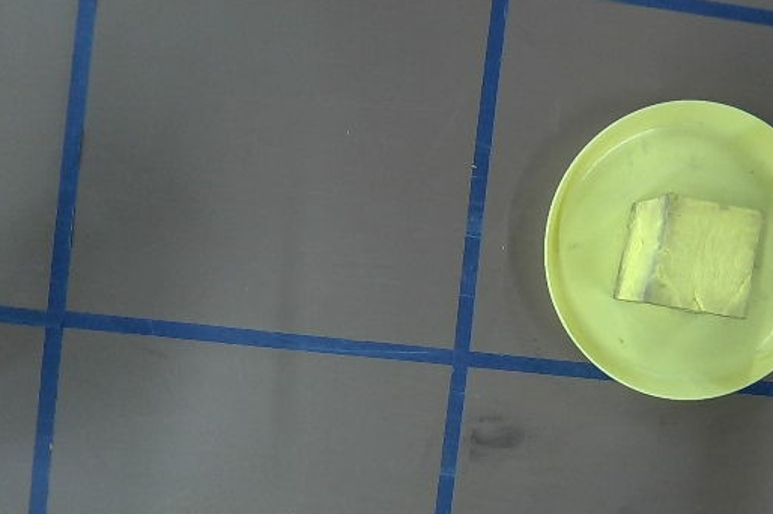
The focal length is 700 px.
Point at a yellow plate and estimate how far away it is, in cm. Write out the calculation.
Pixel: (703, 149)
Opposite edges: (688, 101), (688, 399)
Span in pixels = 399 - 101 = 298 px
True span ≈ 18.4 cm
Depth = focal length × true span / span in pixels = 700 × 18.4 / 298 = 43.2 cm
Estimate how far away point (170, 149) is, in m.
0.414
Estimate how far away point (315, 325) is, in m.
0.427
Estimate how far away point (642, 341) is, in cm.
44.4
